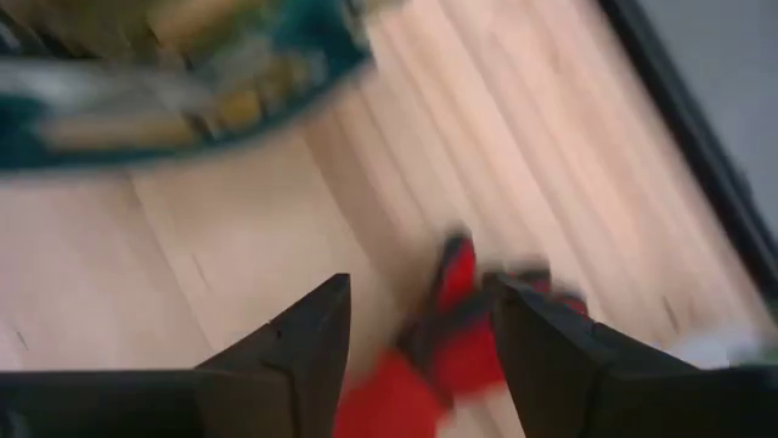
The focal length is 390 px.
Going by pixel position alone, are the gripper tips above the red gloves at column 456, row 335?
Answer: Yes.
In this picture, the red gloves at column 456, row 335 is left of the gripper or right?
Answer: Right.
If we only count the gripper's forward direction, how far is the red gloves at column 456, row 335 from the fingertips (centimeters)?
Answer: About 8.5 centimeters.
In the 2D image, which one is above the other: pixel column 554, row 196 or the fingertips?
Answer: Pixel column 554, row 196.
